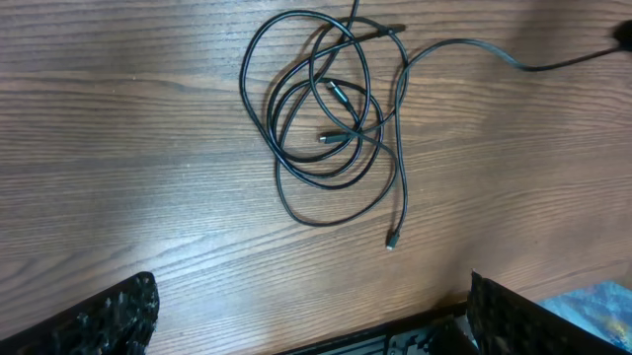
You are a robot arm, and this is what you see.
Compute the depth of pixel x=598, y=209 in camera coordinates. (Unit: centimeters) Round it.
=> 59 cm
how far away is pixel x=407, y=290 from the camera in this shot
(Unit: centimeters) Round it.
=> 49 cm
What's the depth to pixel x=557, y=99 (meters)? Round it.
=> 0.45 m
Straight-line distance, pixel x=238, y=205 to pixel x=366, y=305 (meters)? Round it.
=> 0.25 m
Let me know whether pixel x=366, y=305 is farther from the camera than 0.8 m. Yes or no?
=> no
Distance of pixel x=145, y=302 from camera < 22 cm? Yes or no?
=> yes
